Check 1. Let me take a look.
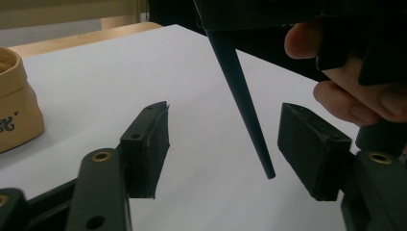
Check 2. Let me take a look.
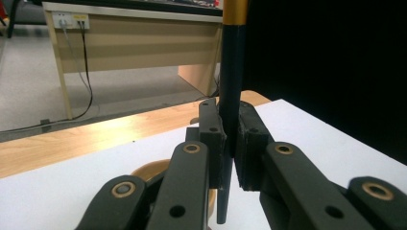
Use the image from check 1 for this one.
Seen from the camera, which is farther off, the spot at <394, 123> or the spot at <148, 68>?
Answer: the spot at <148, 68>
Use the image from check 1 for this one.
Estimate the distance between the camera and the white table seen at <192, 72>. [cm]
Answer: 37.0 cm
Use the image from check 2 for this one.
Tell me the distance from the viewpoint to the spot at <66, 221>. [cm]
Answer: 21.0 cm
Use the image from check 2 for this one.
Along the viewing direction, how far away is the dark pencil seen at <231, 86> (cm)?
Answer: 8.8 cm
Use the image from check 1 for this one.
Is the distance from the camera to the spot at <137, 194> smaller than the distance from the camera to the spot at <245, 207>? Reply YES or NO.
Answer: YES
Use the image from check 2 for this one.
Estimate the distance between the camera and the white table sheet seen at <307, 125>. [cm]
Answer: 45.3 cm
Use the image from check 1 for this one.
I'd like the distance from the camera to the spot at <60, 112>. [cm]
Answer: 24.9 cm
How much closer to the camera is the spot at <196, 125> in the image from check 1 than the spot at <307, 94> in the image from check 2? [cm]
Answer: 86.0 cm
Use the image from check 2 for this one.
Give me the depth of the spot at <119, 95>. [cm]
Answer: 184.3 cm
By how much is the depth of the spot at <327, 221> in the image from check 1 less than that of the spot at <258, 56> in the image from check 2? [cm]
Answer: 113.7 cm
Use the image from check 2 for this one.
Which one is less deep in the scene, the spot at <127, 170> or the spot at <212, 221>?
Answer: the spot at <212, 221>
